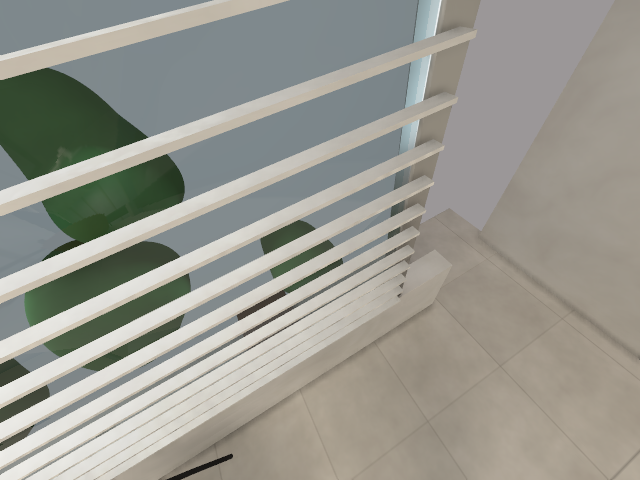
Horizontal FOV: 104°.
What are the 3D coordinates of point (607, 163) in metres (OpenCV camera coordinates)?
(1.455, -0.387, 1.255)

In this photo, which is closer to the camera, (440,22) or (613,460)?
(440,22)

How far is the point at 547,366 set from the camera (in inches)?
61.68

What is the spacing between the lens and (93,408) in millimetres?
659

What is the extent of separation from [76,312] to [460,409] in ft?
6.168

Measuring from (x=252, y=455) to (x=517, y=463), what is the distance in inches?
57.92

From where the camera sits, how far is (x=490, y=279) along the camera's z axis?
196.7 cm

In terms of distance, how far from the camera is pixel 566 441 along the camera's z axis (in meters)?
1.348

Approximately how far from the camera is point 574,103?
4.140 ft

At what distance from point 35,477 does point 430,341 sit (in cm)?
192.6

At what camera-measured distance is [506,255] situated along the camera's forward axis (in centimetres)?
203.9

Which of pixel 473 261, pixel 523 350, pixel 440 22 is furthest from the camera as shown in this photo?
pixel 473 261

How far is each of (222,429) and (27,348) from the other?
4.469 feet

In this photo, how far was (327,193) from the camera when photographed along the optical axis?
559 millimetres

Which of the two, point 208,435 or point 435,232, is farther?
point 435,232

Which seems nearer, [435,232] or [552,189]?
[552,189]

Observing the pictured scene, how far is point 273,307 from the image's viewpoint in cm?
77.0

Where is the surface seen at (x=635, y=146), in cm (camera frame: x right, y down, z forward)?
(145.7, -43.2, 114.5)

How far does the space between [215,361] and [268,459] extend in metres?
1.126

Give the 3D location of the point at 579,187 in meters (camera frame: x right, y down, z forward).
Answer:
(1.467, -0.297, 1.401)

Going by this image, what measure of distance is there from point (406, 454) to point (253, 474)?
88.6 centimetres

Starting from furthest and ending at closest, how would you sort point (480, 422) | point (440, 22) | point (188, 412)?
point (480, 422) → point (188, 412) → point (440, 22)

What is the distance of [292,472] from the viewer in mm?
1418
